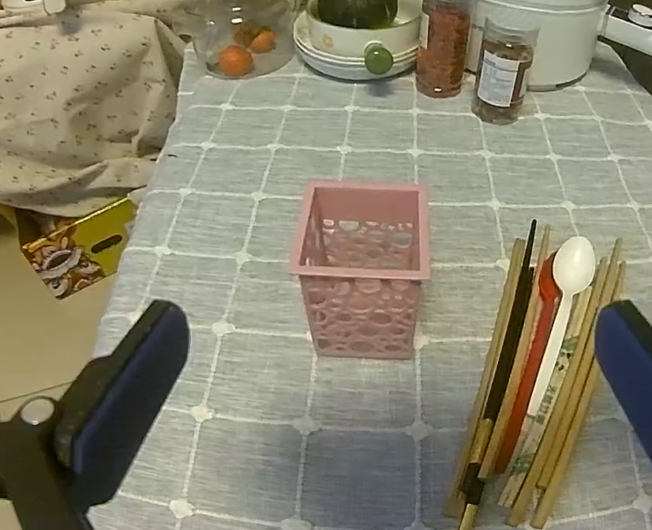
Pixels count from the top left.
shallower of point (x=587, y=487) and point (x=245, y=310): point (x=587, y=487)
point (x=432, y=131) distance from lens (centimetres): 48.7
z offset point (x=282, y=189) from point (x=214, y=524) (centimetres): 17.9
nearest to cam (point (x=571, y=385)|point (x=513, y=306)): point (x=571, y=385)
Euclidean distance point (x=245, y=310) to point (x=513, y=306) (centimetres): 20.1
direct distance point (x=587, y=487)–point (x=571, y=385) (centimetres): 7.6
